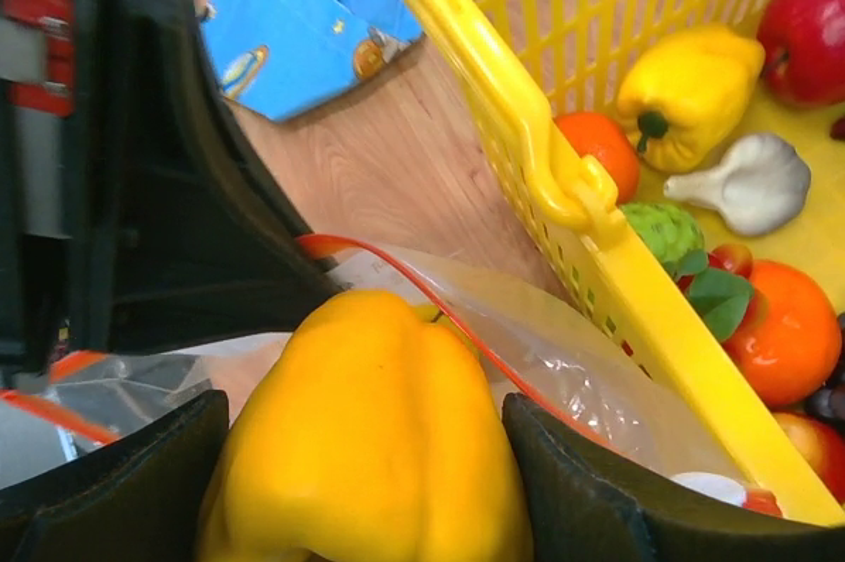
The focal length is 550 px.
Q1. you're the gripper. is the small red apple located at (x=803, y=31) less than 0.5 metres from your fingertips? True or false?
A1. true

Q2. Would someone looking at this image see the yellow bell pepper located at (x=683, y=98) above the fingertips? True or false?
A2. true

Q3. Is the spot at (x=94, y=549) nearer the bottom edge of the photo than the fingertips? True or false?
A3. true

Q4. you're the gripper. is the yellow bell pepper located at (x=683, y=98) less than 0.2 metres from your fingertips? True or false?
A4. false

